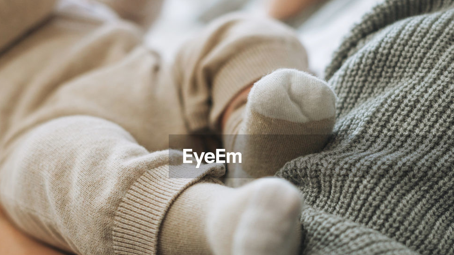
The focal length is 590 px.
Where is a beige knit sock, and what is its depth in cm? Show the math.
Location: (234, 230)
Edge pixels: (159, 233), (300, 229)
Span in the image = √((300 − 159)² + (233 − 229)²) = 141 px
True span ≈ 8.0 cm
Depth = focal length × true span ÷ span in the image = 590 × 8.0 ÷ 141 = 33.5 cm
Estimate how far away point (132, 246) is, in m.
0.390
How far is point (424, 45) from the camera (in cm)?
43.2
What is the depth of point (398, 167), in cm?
39.1
